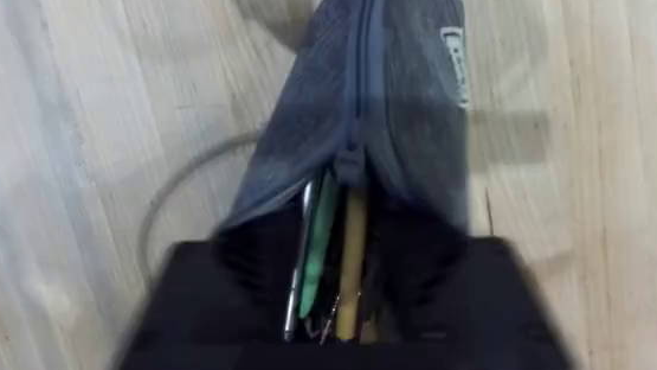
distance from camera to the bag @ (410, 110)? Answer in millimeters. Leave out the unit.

171

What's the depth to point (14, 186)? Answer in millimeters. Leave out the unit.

265

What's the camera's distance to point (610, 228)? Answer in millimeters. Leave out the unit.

254

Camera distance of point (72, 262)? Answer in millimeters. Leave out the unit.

272

